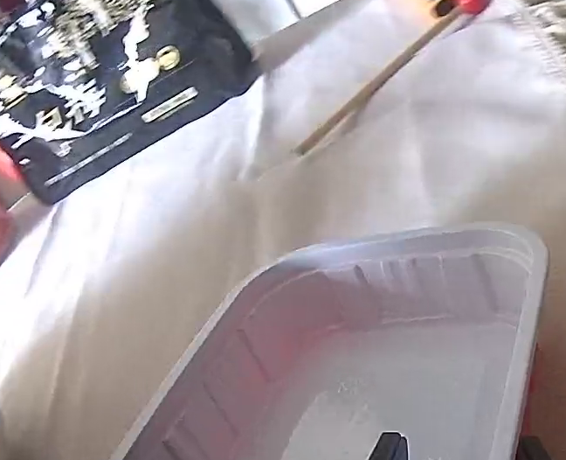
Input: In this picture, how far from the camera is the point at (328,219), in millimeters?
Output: It's 323 millimeters away.
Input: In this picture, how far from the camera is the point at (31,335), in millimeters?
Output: It's 436 millimeters away.
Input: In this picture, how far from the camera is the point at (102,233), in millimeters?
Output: It's 472 millimeters away.
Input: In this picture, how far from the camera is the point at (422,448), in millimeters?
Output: It's 158 millimeters away.
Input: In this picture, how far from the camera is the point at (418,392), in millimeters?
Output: It's 170 millimeters away.
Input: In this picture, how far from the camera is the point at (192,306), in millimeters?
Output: It's 338 millimeters away.
